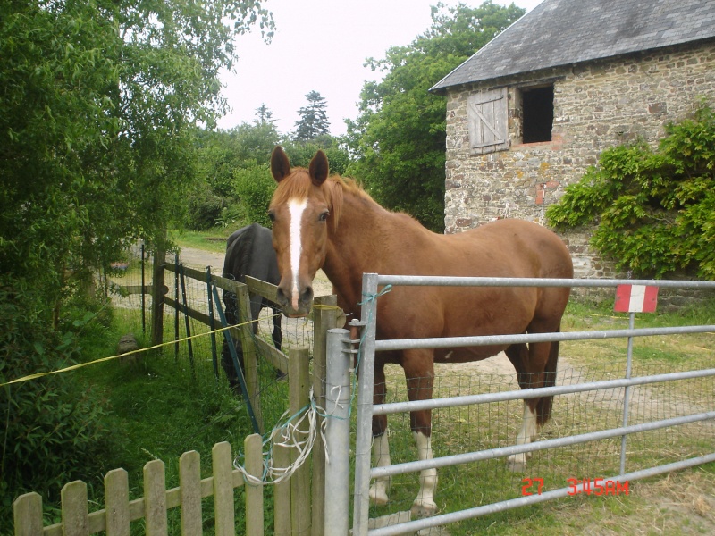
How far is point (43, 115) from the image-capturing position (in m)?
3.03

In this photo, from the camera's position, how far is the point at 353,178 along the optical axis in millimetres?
3428

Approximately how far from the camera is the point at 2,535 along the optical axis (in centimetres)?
248

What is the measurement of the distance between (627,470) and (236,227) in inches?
882

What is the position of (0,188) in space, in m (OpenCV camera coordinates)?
(-2.25, -0.50, 3.09)

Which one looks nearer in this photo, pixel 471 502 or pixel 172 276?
pixel 471 502

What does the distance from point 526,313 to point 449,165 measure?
10925 mm

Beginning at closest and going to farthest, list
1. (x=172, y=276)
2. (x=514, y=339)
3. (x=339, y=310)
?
(x=339, y=310) < (x=514, y=339) < (x=172, y=276)

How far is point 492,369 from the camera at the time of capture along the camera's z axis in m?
6.74

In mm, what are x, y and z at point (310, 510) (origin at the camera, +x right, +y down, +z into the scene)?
(-231, 1194, 2414)

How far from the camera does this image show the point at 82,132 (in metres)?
3.22

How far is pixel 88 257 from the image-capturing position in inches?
199

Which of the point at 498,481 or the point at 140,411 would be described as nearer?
the point at 498,481

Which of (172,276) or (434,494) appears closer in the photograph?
(434,494)

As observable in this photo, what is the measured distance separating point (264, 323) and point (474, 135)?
331 inches

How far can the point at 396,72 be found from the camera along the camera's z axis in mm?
23781

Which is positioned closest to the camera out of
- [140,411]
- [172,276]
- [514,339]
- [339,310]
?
[339,310]

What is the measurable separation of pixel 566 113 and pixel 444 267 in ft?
34.2

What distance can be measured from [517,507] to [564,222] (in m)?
10.1

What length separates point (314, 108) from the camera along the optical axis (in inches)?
2803

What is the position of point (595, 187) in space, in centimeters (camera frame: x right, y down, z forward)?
(548, -186, 1129)

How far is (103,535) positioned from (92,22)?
332cm

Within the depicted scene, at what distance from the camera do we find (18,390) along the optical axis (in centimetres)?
269
